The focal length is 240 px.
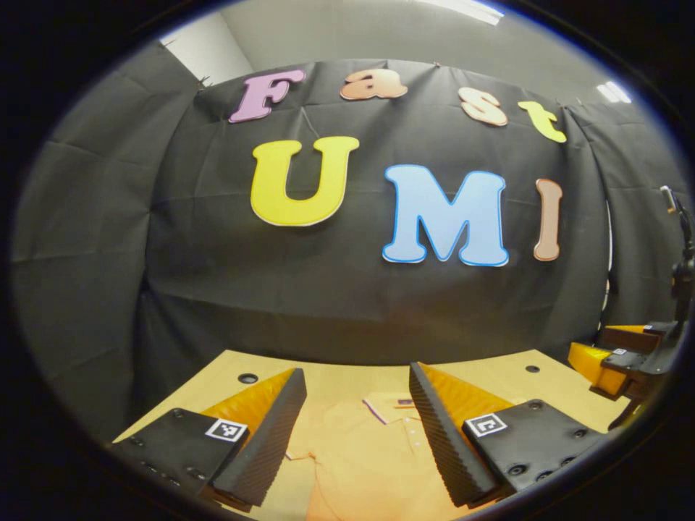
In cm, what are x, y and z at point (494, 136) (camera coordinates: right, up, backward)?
(53.1, 52.6, -60.6)

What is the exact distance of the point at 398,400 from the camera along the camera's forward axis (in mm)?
451

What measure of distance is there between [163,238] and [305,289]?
0.627m

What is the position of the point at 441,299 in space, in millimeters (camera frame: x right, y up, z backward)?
(278, -131, -632)

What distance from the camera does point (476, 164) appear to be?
62.1cm

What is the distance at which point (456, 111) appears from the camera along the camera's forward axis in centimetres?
61.6

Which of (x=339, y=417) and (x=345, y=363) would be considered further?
(x=345, y=363)

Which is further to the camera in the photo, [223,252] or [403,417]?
[223,252]

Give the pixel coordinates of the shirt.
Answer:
(370,462)

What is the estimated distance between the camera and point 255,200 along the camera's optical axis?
66.7 centimetres

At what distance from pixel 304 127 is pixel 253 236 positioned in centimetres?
45.7

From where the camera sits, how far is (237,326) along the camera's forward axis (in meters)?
0.667

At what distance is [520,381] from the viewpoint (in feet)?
1.459

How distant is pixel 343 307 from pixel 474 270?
1.360ft

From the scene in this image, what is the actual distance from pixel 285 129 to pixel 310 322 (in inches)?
29.06

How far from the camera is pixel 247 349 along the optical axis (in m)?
0.666

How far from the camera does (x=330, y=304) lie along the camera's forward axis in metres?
0.651
